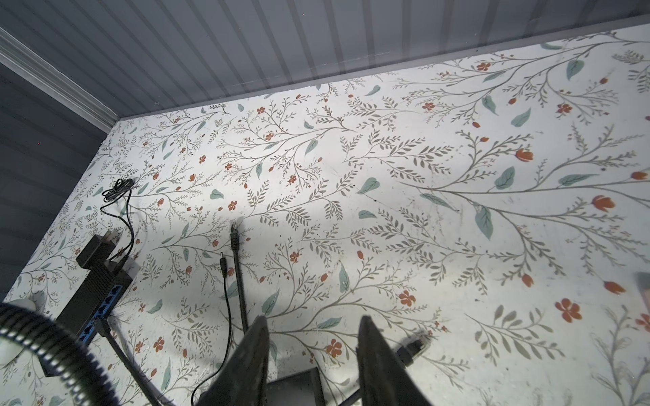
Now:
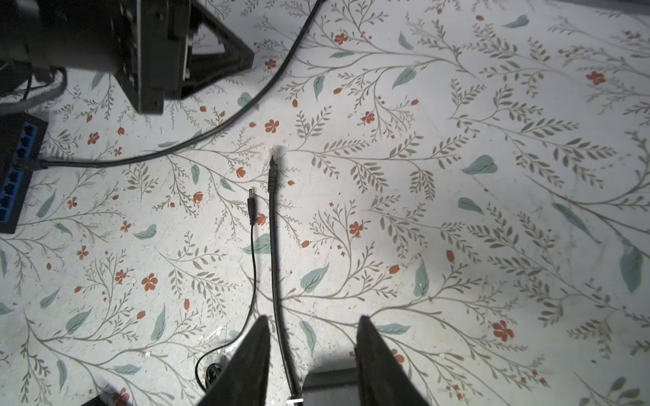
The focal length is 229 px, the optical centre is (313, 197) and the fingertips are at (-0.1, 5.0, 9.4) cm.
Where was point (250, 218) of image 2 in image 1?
[223, 273]
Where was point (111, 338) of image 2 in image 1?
[133, 399]
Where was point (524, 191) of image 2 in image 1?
[400, 192]
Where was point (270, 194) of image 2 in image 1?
[233, 251]
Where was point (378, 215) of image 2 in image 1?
[308, 242]
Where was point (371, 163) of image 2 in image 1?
[298, 208]
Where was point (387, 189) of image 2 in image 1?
[311, 222]
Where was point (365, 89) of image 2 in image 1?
[288, 162]
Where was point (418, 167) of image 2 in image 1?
[329, 200]
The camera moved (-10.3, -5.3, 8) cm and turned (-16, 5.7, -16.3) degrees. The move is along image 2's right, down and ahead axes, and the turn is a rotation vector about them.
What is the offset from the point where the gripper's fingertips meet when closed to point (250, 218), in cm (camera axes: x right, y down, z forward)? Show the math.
Same point in image 1: (223, 273)
Lens distortion: small
Without the rotation = (223, 273) rotated by (16, -5.7, 16.3) degrees = (190, 178)
Shift in x = 190 − 250 = -60 px
Pixels from centre = 190 − 313 = -123 px
Depth = (focal length × move right − pixels from centre × move ahead) / shift = (229 × (-10.3) − (-123) × 8) / (-60) = (-2358.7 − (-984)) / (-60) = -1374.7 / (-60) = 22.9 cm
Right of the camera = (x − centre x) × depth / focal length = (250 − 313) × 22.9 / 229 = -6.3 cm
Down from the camera = (y − centre y) × depth / focal length = (218 − 197) × 22.9 / 229 = 2.1 cm
Offset = (right, down, depth) − fingertips = (-6.3, 2.1, 22.9) − (-0.1, 5.0, 9.4) = (-6.2, -2.9, 13.5) cm
Between the fingers? no
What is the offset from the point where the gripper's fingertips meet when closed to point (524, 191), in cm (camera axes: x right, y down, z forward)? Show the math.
Same point in image 1: (400, 192)
Lens distortion: small
Without the rotation = (400, 192) rotated by (16, -5.7, 16.3) degrees = (384, 150)
Shift in x = 384 − 524 = -140 px
Pixels from centre = 384 − 313 = 71 px
Depth = (focal length × move right − pixels from centre × move ahead) / shift = (229 × (-10.3) − 71 × 8) / (-140) = (-2358.7 − 568) / (-140) = -2926.7 / (-140) = 20.9 cm
Right of the camera ≈ 19.4 cm
Down from the camera ≈ -0.6 cm
Offset = (right, down, depth) − fingertips = (19.4, -0.6, 20.9) − (-0.1, 5.0, 9.4) = (19.5, -5.6, 11.5) cm
Between the fingers? no
